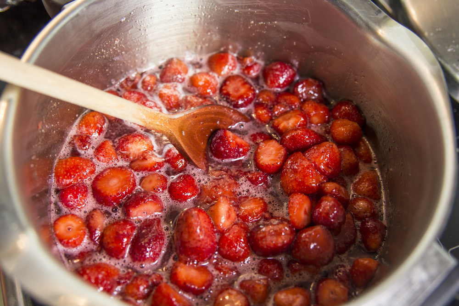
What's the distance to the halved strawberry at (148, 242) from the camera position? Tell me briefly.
Somewhere near 295 millimetres.
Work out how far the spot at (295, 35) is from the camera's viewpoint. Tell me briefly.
It's 366 millimetres away.
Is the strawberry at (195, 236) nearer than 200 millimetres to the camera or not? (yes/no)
no
